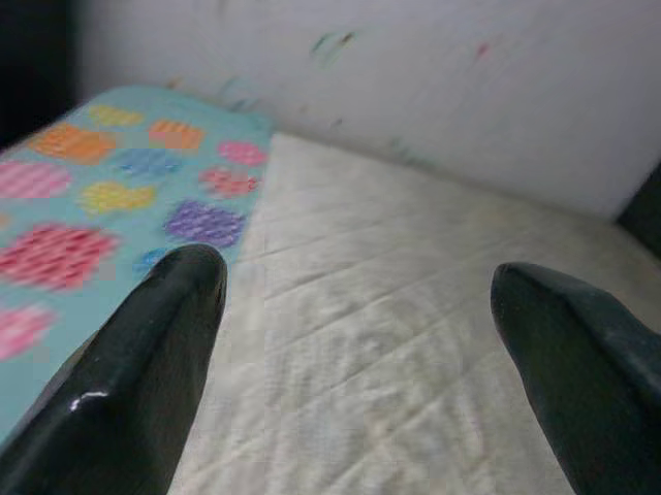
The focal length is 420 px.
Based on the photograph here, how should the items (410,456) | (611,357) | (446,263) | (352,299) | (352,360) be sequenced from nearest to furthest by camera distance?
(611,357) < (410,456) < (352,360) < (352,299) < (446,263)

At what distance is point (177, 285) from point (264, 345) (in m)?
0.528

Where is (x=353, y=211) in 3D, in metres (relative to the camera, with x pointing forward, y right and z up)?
(0.975, 0.035, 0.083)

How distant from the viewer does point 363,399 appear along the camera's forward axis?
0.557 m

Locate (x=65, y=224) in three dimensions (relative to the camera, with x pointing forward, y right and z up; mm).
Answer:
(662, -434, 37)

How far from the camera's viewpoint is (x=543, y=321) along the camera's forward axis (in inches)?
3.18

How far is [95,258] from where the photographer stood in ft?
2.048

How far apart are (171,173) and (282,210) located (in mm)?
242

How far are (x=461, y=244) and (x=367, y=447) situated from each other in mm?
611

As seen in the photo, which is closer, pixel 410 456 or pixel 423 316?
pixel 410 456

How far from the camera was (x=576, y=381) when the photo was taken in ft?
0.230

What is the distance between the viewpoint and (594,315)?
0.070m

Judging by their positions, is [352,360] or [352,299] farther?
[352,299]

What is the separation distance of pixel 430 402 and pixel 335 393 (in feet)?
0.453

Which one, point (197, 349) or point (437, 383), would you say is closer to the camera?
point (197, 349)

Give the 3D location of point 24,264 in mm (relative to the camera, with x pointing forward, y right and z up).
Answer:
(575, -434, -23)

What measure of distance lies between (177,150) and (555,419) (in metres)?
1.004

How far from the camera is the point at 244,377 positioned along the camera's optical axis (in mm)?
532

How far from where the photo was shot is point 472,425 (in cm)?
57.5

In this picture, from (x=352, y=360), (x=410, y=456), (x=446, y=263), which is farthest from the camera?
(x=446, y=263)

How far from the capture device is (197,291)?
0.080 m

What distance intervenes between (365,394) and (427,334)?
0.601 ft

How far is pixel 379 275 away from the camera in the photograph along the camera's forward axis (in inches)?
31.55
